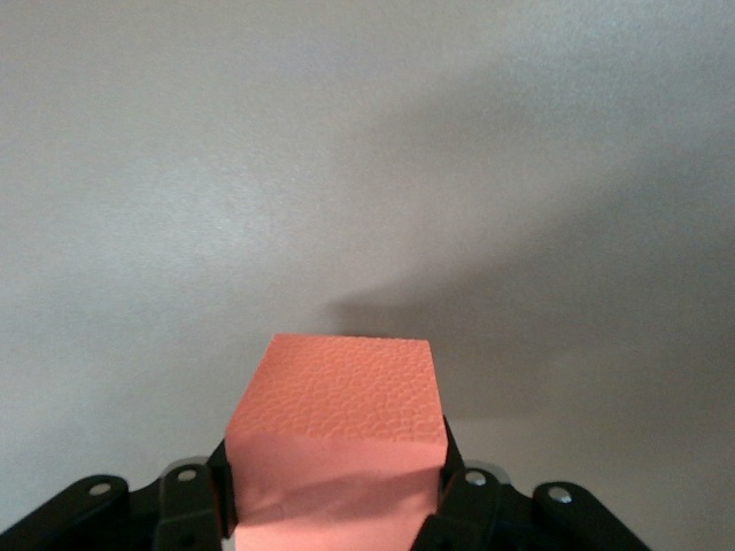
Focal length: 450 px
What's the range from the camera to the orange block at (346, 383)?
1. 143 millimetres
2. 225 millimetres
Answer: 1
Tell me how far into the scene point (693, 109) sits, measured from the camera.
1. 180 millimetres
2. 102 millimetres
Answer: 1
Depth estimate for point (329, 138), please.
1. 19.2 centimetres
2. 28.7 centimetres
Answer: 1
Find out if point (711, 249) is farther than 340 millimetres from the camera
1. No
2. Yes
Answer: 1
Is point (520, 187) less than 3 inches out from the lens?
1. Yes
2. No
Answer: 2
